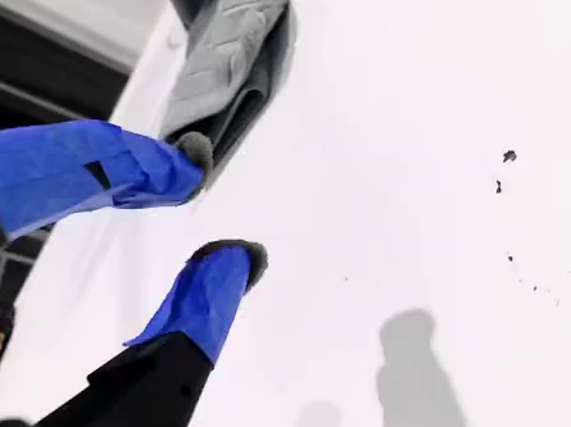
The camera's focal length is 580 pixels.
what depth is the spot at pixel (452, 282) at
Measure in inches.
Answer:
6.2
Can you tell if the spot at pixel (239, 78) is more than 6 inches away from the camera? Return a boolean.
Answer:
True
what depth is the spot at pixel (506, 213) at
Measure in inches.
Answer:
5.9
